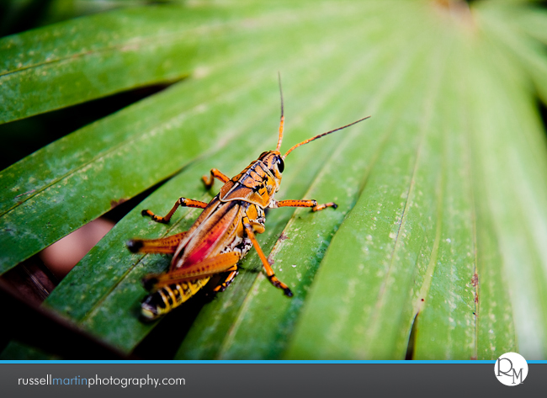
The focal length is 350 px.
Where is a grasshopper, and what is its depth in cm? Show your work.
Position in the image: (220, 230)
Opposite edges: (142, 308), (369, 116)
Apparent size = sqrt((369 - 142)^2 + (308 - 116)^2) = 297 px
True size ≈ 8.0 cm
Distance from the camera = focal length * true size / apparent size = 350 * 8.0 / 297 = 9.4 cm
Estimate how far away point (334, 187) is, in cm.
10.8
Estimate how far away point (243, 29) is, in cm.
14.0
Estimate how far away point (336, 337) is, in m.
0.07
